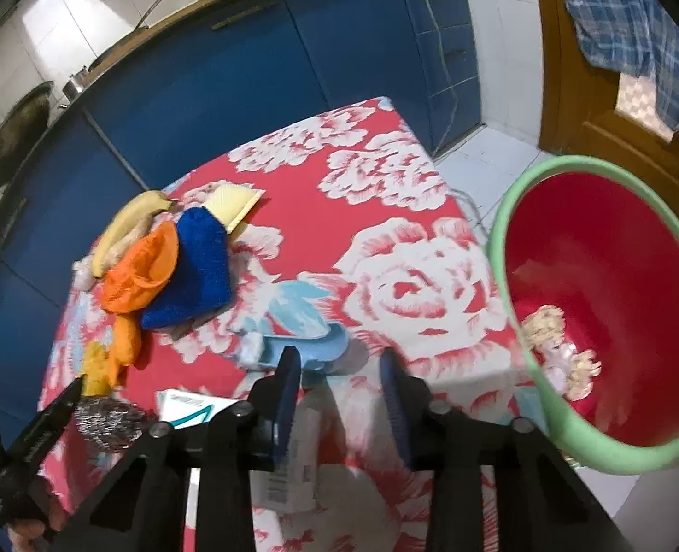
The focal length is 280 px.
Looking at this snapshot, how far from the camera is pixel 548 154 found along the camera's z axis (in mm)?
875

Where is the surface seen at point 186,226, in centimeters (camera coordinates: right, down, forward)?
(-10.1, -3.3, 16.5)

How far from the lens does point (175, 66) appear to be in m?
0.36

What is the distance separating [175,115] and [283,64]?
0.26 meters

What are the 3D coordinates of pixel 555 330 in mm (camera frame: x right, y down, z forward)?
(293, 71, 296)

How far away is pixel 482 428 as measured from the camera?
0.07 meters

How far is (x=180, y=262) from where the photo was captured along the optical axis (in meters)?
0.16

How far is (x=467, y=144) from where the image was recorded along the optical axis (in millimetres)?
1027

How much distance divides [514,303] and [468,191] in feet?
2.25

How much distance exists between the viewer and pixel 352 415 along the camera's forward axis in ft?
0.39

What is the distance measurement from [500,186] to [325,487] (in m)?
1.05

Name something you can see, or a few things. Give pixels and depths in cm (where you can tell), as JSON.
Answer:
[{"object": "red bin", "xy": [617, 300]}, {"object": "brown wooden door", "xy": [570, 92]}, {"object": "small white carton", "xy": [294, 457], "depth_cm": 9.7}]

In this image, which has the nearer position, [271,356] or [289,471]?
[289,471]

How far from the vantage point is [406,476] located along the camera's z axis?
95 millimetres

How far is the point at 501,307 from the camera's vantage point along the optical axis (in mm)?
123

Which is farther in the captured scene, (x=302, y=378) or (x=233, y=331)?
(x=233, y=331)

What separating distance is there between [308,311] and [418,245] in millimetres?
73
